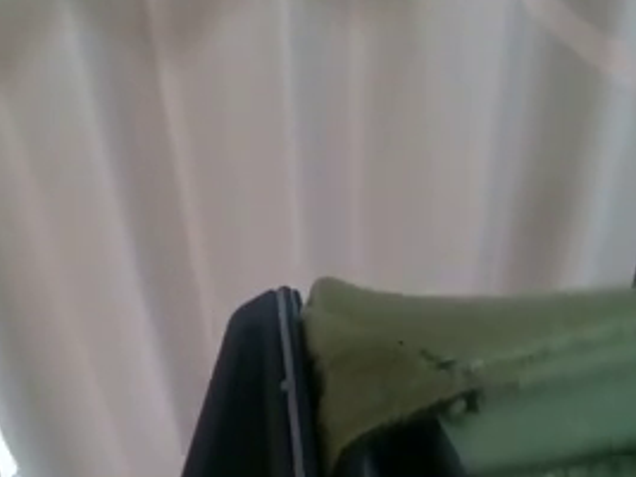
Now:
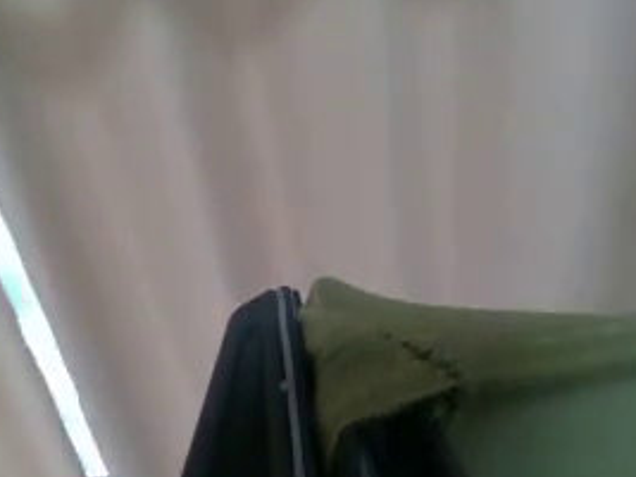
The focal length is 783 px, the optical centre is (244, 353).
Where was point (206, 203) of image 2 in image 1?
[121, 207]
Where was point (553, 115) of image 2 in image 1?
[457, 133]
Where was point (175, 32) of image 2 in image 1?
[92, 37]
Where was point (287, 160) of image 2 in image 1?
[202, 167]
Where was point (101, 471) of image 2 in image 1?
[13, 469]
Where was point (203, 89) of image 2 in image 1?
[120, 95]
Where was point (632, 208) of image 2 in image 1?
[529, 222]
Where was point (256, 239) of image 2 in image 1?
[171, 243]
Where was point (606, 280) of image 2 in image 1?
[504, 289]
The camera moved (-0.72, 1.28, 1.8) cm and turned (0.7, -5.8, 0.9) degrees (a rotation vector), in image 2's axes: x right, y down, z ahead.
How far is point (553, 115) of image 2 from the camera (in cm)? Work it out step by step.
Match in image 1: (457, 133)
Lens distortion: small
Corrected for the turn = (457, 133) rotated by (-0.7, 5.8, -0.9) degrees = (540, 132)
Disparity in y = 132 - 115 = 17 px
Pixels from centre = 132 - 353 = -221 px
Depth = (focal length * move down - pixels from centre * move ahead) / disparity = (783 * 1.28 - (-221) * 1.8) / 17 = (1002.24 - (-397.8)) / 17 = 1400.04 / 17 = 82.4 cm
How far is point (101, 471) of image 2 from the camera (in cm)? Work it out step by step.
Match in image 1: (13, 469)
Lens distortion: small
Corrected for the turn = (13, 469) rotated by (-0.7, 5.8, -0.9) degrees = (98, 479)
Disparity in y = 479 - 471 = 8 px, too small to triangulate
Estimated depth: about 97.6 cm
